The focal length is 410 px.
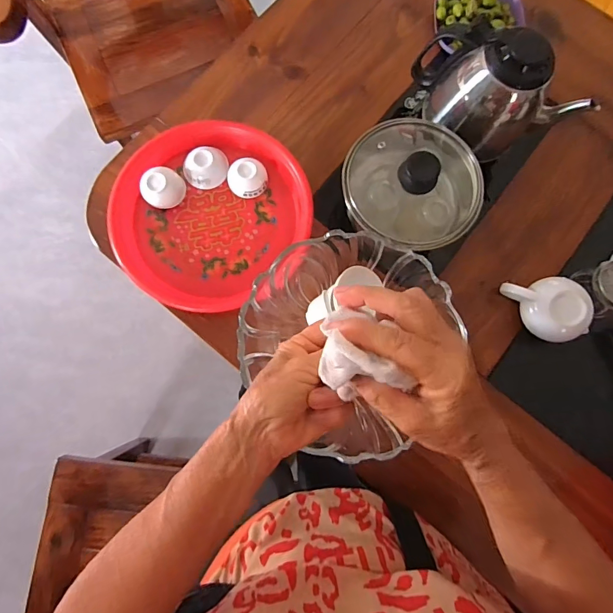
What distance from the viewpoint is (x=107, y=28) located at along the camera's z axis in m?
0.96

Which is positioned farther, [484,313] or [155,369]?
[155,369]

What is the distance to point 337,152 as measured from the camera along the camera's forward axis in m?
0.56

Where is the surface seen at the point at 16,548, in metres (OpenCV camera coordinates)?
(-0.762, 0.629, 1.102)

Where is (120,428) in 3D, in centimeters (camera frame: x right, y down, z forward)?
(-53.9, 34.6, 119.6)

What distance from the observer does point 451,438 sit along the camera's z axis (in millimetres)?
265

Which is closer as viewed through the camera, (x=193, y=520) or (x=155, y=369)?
(x=193, y=520)

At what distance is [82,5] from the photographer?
0.96 metres

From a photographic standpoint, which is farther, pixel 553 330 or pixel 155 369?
pixel 155 369

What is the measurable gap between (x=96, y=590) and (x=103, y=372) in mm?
1061

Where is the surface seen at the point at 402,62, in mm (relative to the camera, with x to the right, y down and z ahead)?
(144, -367, 593)

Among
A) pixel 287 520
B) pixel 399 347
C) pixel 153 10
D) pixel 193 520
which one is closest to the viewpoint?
pixel 399 347

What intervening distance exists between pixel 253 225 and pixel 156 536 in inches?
14.65

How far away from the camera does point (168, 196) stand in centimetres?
52.1

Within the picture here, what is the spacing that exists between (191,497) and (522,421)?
412mm

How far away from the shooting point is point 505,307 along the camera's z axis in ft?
1.77

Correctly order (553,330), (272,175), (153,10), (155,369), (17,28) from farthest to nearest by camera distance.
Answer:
(155,369), (153,10), (17,28), (272,175), (553,330)

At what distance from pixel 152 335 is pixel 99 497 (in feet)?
1.76

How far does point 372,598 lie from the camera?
1.016 feet

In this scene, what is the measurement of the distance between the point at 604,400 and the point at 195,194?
1.963 ft

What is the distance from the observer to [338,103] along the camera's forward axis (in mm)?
580

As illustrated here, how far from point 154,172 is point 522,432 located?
0.56m

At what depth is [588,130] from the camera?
1.899 feet
